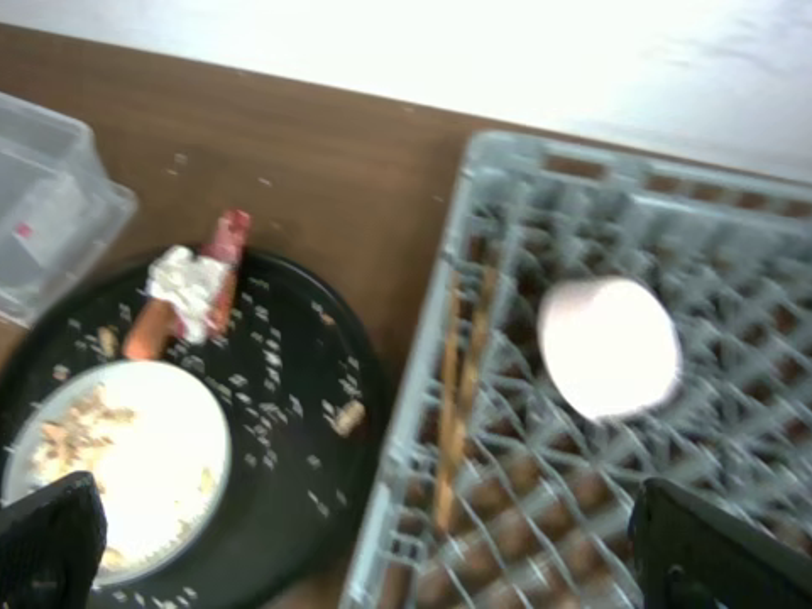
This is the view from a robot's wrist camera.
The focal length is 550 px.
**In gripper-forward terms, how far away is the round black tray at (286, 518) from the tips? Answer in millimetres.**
The fingertips would draw level with the round black tray after a forward move of 264 millimetres.

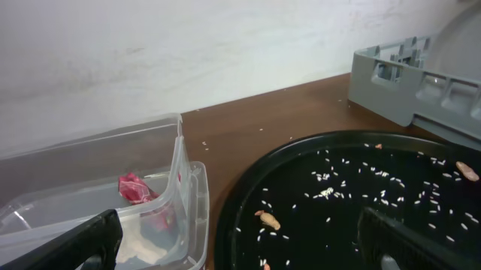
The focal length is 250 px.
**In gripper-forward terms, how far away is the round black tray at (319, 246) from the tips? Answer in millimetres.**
The fingertips would draw level with the round black tray after a forward move of 105 millimetres.

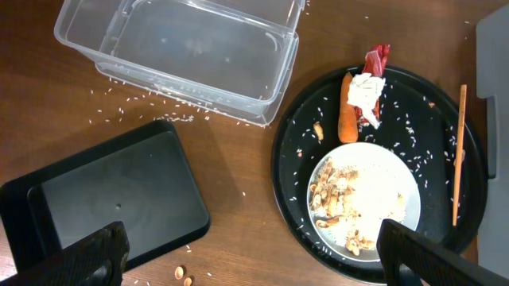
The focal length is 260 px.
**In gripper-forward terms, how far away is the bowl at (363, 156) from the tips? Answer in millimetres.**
The fingertips would draw level with the bowl after a forward move of 308 millimetres.

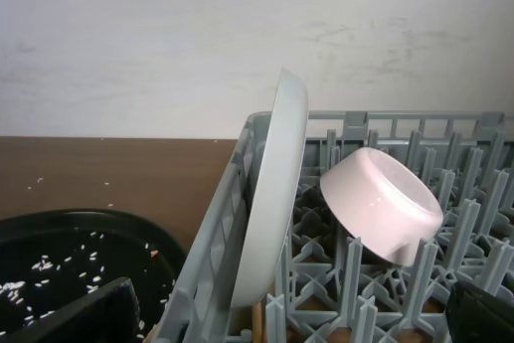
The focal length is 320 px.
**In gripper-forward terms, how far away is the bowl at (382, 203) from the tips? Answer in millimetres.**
The fingertips would draw level with the bowl at (382, 203) after a forward move of 160 millimetres.

